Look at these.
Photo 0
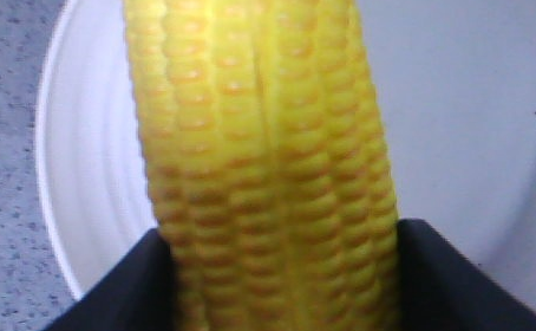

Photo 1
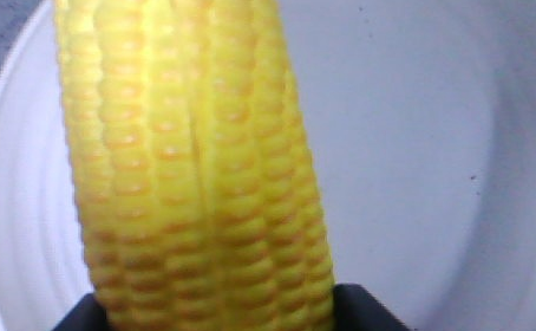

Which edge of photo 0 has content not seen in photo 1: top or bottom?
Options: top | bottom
bottom

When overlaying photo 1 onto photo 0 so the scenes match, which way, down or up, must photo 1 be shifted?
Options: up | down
up

